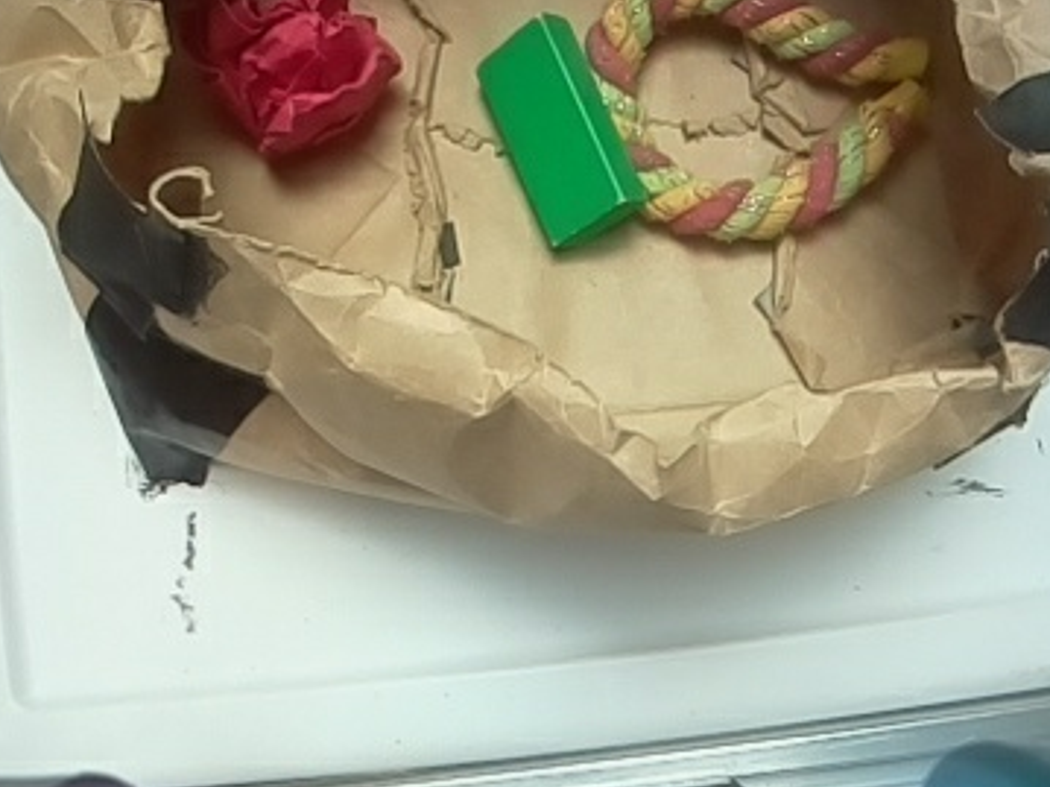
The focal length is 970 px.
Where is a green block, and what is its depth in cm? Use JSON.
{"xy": [554, 130], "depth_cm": 27.3}
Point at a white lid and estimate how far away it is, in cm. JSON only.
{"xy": [592, 630], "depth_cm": 27.5}
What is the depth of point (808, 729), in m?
0.274
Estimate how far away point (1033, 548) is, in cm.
27.4
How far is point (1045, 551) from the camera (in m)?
0.274
